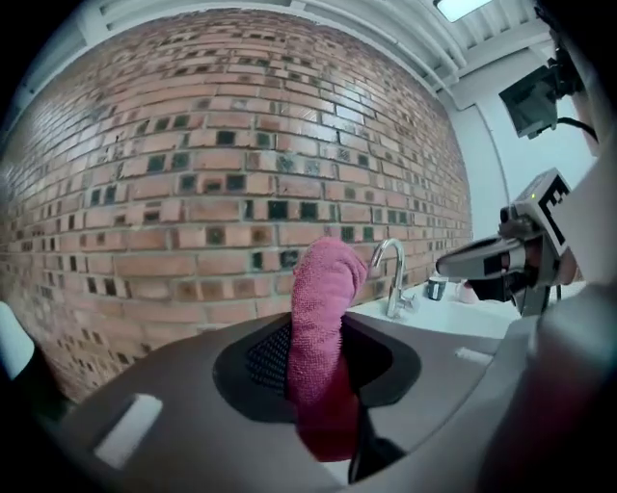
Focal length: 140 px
Question: Please report the distance between the lens and the faucet at (394, 293).
Answer: 0.400 meters

Question: Which of the cloth at (326, 289) and point (218, 299) is the camera farther from?
Answer: point (218, 299)

Question: How far is point (409, 132) from me, looking through this camera?
Answer: 0.523 meters

Question: How far does the camera sit from point (426, 173)?
Answer: 0.568 meters

Question: Now determine: point (438, 239) or point (195, 254), which is farther from the camera?
Answer: point (438, 239)

Question: Range to point (436, 234)?
Answer: 0.605 meters

Question: What's the distance to point (356, 206) from the camera position?
Answer: 0.414 meters

